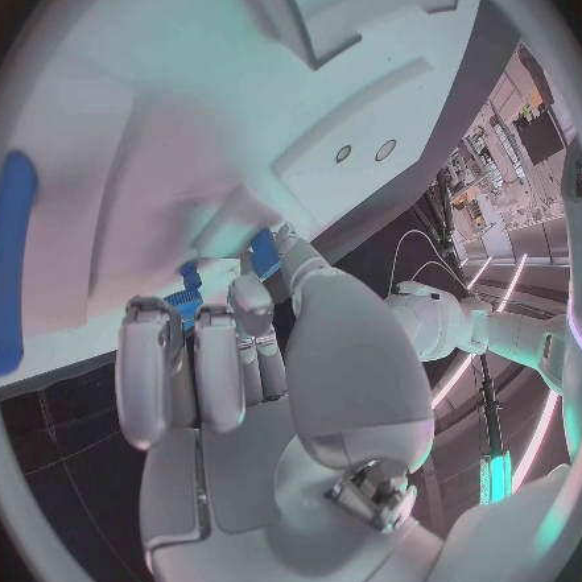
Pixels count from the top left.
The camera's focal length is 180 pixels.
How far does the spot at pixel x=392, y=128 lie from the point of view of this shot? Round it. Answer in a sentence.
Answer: From the lens, the spot at pixel x=392, y=128 is about 10 centimeters away.
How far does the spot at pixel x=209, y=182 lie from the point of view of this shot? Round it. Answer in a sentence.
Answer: From the lens, the spot at pixel x=209, y=182 is about 8 centimeters away.
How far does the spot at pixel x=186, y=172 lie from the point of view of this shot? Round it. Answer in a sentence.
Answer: From the lens, the spot at pixel x=186, y=172 is about 6 centimeters away.
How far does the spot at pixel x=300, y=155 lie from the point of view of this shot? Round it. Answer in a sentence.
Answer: From the lens, the spot at pixel x=300, y=155 is about 9 centimeters away.
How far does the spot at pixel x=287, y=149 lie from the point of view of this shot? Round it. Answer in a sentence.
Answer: From the lens, the spot at pixel x=287, y=149 is about 9 centimeters away.
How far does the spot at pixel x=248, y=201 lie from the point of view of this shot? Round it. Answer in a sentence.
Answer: From the lens, the spot at pixel x=248, y=201 is about 10 centimeters away.
